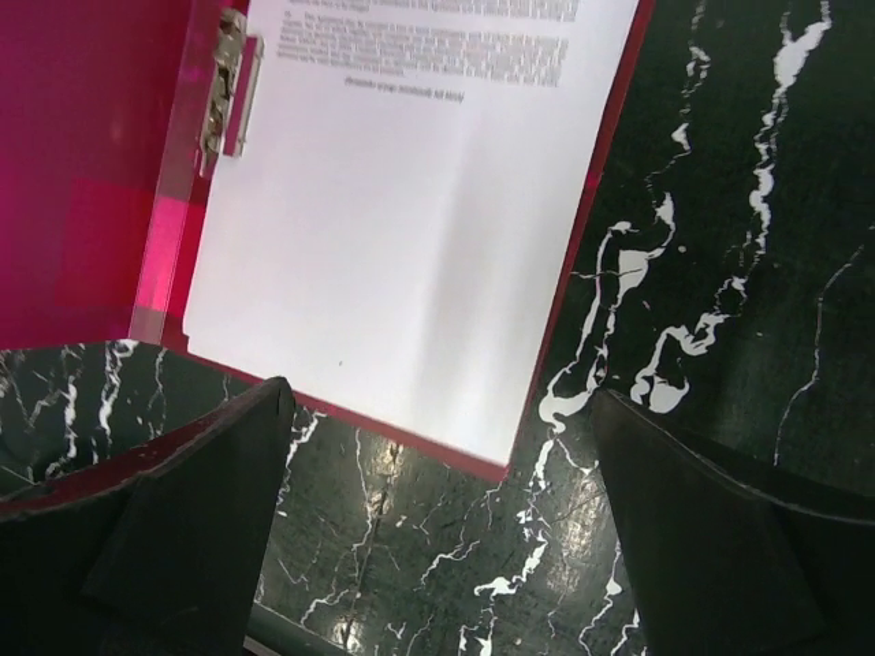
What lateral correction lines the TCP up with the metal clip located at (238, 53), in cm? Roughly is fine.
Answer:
12 centimeters to the left.
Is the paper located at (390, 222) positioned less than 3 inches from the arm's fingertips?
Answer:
No.
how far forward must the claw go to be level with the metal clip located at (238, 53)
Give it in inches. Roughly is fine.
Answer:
10 inches.
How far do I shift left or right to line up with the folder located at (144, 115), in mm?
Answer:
161 millimeters to the left.
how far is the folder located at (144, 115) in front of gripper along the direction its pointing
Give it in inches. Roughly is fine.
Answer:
8 inches.
